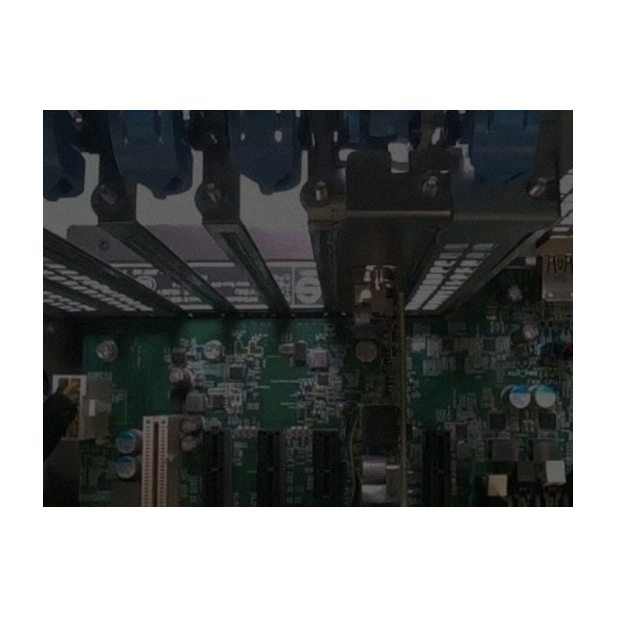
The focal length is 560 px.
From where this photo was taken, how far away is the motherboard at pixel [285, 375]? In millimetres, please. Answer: approx. 213 mm
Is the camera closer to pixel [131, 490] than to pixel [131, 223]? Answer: no
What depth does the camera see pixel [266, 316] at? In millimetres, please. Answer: approx. 217 mm
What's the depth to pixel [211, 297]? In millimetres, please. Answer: approx. 188 mm
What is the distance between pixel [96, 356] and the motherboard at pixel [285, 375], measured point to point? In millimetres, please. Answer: approx. 75 mm
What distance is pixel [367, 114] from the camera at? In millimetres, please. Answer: approx. 104 mm
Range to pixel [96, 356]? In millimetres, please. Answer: approx. 218 mm
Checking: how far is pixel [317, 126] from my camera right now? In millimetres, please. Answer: approx. 106 mm
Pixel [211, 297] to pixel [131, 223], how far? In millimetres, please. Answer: approx. 77 mm
